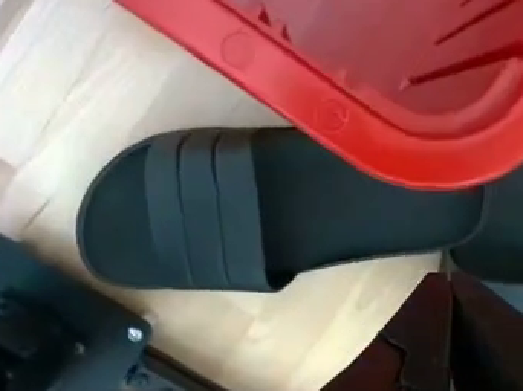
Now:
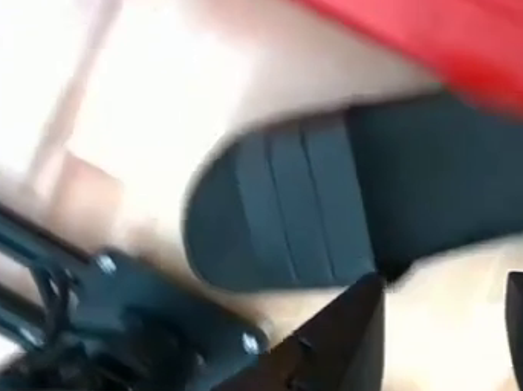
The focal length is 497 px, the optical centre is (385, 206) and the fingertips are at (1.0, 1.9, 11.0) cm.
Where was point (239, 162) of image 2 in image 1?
[147, 164]
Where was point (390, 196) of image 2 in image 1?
[283, 213]
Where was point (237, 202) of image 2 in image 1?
[142, 201]
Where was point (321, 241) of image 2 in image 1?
[219, 248]
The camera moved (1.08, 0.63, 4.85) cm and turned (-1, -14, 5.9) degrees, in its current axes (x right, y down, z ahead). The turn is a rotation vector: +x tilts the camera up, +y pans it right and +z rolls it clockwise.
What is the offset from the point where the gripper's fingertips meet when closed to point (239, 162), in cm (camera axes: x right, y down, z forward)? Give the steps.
In image 1: (147, 164)
Lens distortion: small
With the camera's turn undone = (147, 164) rotated by (1, 14, -5.9) degrees = (280, 176)
Disparity in x = 280 - 239 = 41 px
Pixels from centre = 280 - 385 = -105 px
Depth = (focal length × move right - pixels from centre × move ahead) / disparity = (497 × 1.08 - (-105) × 4.85) / 41 = (536.76 - (-509.25)) / 41 = 1046.01 / 41 = 25.5 cm
Right of the camera = (x - centre x) × depth / focal length = (239 - 385) × 25.5 / 497 = -7.5 cm
Down from the camera = (y - centre y) × depth / focal length = (162 - 206) × 25.5 / 497 = -2.3 cm
Offset = (right, down, depth) - fingertips = (-7.5, -2.3, 25.5) - (1.0, 1.9, 11.0) = (-8.5, -4.2, 14.5) cm
If I closed now, would that point be between the fingertips? no
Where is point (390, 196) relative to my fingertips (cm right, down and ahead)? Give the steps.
In image 1: (283, 213)
Lens distortion: small
With the camera's turn undone = (283, 213) rotated by (1, 14, -5.9) degrees = (406, 208)
Disparity in x = 406 - 390 = 16 px
Pixels from centre = 406 - 385 = 21 px
Depth = (focal length × move right - pixels from centre × move ahead) / disparity = (497 × 1.08 - 21 × 4.85) / 16 = (536.76 - 101.85) / 16 = 434.91 / 16 = 27.2 cm
Right of the camera = (x - centre x) × depth / focal length = (390 - 385) × 27.2 / 497 = 0.3 cm
Down from the camera = (y - centre y) × depth / focal length = (196 - 206) × 27.2 / 497 = -0.5 cm
Offset = (right, down, depth) - fingertips = (0.3, -0.5, 27.2) - (1.0, 1.9, 11.0) = (-0.7, -2.4, 16.2) cm
If I closed now, would that point be between the fingertips? no
